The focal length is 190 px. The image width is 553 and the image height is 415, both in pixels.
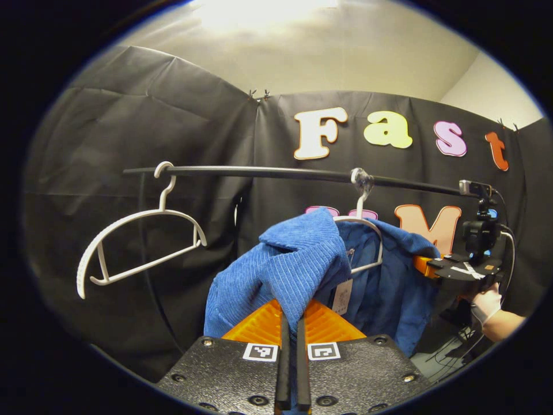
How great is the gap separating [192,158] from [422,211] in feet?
3.163

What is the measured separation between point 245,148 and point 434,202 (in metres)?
0.963

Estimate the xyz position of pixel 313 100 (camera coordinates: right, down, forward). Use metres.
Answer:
(0.190, -0.685, 0.851)

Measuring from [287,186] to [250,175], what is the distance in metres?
0.610

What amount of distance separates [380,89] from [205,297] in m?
1.524

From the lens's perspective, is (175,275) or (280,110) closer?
(175,275)

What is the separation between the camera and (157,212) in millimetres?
261

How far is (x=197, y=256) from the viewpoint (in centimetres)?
70.8

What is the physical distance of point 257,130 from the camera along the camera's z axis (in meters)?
1.003

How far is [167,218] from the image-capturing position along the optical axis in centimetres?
58.8

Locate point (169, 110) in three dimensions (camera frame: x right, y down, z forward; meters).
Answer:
(-0.424, -0.418, 0.526)

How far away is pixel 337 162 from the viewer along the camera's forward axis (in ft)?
2.510

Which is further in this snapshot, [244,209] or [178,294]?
[244,209]

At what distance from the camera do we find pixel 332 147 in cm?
78.0

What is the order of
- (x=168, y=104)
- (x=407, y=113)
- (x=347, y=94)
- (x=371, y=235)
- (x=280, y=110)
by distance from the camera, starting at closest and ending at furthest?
(x=371, y=235)
(x=168, y=104)
(x=407, y=113)
(x=347, y=94)
(x=280, y=110)

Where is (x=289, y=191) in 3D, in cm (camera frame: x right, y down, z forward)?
(6.0, -8.5, 86.2)

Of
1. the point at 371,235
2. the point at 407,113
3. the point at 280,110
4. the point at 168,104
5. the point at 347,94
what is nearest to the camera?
the point at 371,235

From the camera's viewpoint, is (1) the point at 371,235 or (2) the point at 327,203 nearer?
(1) the point at 371,235

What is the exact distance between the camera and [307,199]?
32.13 inches

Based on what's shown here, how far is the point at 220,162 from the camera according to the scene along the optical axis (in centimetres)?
81.8

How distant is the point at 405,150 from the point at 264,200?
2.378ft

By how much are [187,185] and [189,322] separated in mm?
675

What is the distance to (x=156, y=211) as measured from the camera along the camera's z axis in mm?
261
